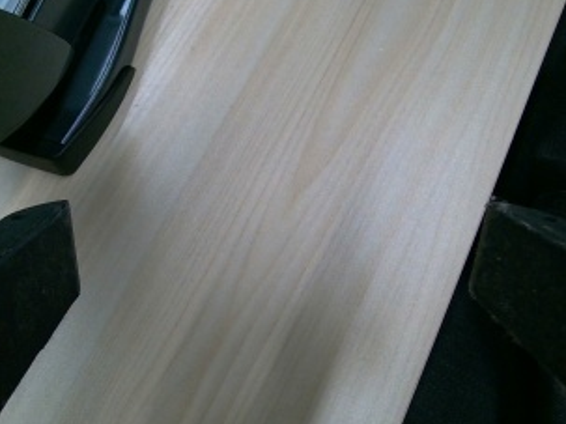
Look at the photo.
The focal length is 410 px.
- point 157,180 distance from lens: 0.153 m
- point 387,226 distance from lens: 0.158 m
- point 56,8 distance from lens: 0.128 m
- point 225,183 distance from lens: 0.155 m
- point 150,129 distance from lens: 0.157 m
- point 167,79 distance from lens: 0.163 m
